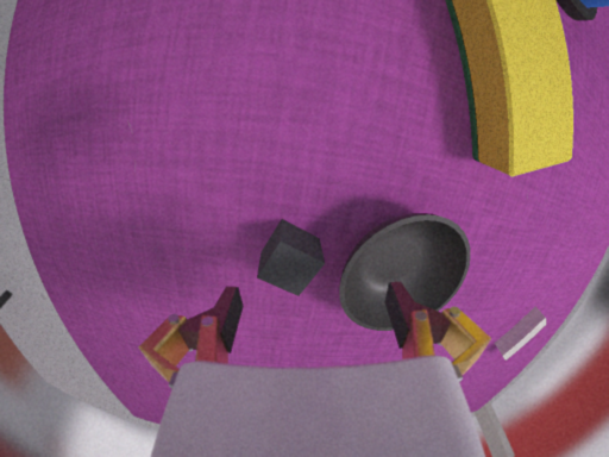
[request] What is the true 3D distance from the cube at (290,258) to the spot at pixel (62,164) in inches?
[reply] 7.0 inches
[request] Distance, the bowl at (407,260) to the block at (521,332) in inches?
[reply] 9.7 inches
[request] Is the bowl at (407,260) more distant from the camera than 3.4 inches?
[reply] yes
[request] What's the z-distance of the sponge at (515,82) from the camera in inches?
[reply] 3.1 inches
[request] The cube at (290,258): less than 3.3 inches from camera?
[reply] no
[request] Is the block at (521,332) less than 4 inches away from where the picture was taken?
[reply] no
